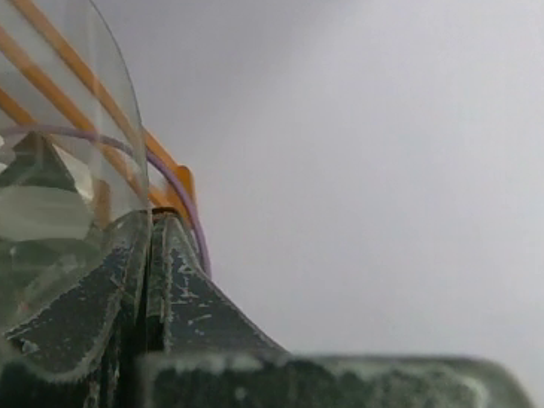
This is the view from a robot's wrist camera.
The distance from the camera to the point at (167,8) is 95.8 cm.
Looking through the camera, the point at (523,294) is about 93.0 cm away.
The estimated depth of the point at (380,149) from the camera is 93.2 cm.
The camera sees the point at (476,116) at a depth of 90.8 cm.
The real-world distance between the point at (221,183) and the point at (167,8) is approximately 28.2 cm.
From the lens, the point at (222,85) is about 95.8 cm away.
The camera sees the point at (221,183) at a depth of 97.7 cm.
